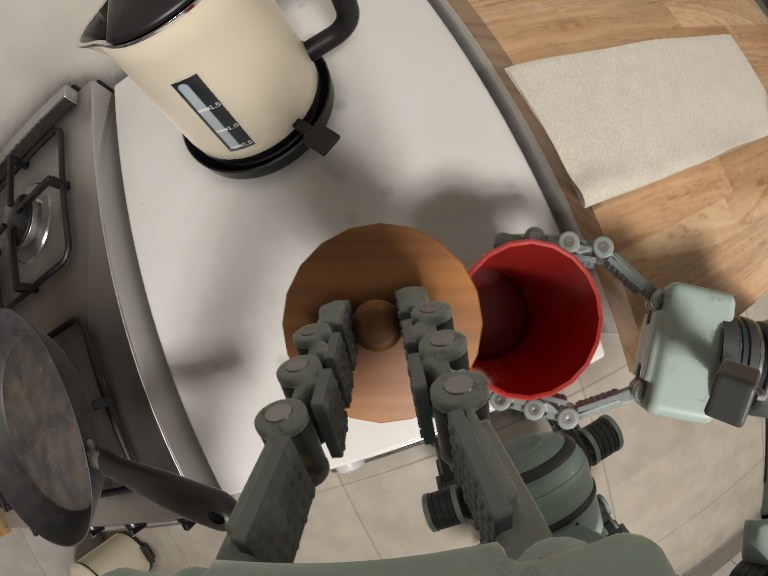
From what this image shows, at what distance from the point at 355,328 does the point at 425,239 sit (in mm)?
54

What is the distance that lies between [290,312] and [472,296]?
0.285 ft

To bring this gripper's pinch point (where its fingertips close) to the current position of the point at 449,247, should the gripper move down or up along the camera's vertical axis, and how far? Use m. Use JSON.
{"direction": "up", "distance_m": 0.059}

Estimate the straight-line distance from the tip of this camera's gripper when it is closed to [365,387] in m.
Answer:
0.037

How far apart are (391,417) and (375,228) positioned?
0.296 ft

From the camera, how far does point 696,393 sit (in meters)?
0.167

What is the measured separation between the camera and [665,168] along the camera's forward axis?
0.924ft

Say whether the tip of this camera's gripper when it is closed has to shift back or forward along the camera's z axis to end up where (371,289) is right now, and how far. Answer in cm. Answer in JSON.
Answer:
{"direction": "forward", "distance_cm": 2.7}

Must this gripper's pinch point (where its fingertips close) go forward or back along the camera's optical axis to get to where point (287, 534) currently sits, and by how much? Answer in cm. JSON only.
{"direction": "back", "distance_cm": 7.7}

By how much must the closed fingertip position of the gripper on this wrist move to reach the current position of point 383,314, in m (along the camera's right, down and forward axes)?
(0.003, -0.009, 0.006)

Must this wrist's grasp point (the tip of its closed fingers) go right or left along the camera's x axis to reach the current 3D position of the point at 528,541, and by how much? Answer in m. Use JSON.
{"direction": "right", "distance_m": 0.028}

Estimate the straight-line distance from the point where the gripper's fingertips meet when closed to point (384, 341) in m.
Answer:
0.007

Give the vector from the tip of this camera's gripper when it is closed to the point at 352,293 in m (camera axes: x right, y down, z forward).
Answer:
(-0.012, -0.017, 0.028)

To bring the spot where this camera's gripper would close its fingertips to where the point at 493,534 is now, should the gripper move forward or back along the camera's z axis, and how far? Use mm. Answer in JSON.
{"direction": "back", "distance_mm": 92}

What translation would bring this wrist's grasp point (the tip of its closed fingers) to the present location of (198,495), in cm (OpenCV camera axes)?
(-11.8, 11.6, 5.1)

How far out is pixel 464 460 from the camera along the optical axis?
0.238 ft

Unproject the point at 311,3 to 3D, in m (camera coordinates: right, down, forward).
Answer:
(-0.094, -0.368, 0.385)

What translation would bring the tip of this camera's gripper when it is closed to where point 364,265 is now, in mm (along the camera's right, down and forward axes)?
(-6, -30, 28)

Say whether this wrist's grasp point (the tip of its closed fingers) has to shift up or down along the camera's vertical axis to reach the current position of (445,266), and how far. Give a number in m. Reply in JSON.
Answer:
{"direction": "up", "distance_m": 0.030}

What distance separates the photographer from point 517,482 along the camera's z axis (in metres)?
0.066
